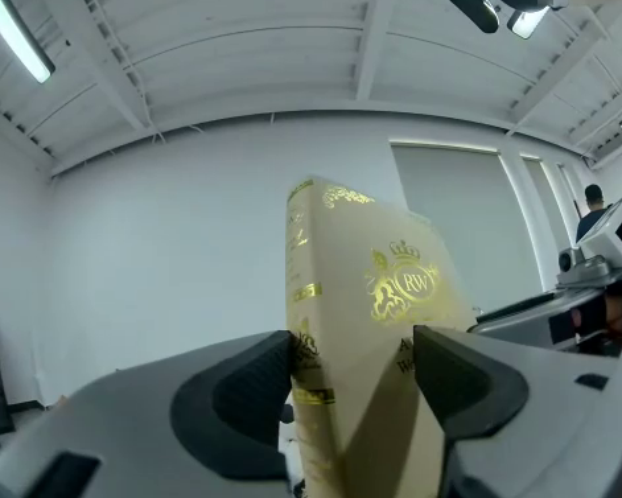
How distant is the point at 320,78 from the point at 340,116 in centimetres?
35.6

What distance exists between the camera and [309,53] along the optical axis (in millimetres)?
1025

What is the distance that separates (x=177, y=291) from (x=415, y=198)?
181.2 cm

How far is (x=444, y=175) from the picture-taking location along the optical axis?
144.0 centimetres

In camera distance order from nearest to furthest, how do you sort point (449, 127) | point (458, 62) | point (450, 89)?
point (458, 62) < point (450, 89) < point (449, 127)

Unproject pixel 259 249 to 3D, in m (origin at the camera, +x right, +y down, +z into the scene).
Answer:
(-0.315, 0.002, 1.230)

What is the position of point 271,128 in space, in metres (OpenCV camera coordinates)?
(-0.349, -0.951, 1.446)

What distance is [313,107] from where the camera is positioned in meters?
1.328

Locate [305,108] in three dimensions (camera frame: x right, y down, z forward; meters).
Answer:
(-0.079, -1.076, 1.336)

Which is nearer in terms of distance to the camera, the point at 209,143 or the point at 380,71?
the point at 380,71

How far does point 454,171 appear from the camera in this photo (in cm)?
144.7

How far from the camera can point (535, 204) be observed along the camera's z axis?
4.117ft

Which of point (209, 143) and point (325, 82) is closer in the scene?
point (325, 82)

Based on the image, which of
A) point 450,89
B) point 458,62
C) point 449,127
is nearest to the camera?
point 458,62

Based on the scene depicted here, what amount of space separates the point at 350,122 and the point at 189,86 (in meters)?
1.350

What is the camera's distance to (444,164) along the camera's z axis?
1464mm

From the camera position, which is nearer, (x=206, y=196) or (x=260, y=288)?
(x=260, y=288)

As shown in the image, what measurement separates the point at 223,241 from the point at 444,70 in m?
2.130

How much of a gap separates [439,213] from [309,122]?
1307 mm

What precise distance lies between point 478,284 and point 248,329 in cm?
167.4

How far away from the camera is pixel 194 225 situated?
4.232ft

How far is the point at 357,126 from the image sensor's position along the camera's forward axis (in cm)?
142.5

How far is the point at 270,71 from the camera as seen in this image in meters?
1.161
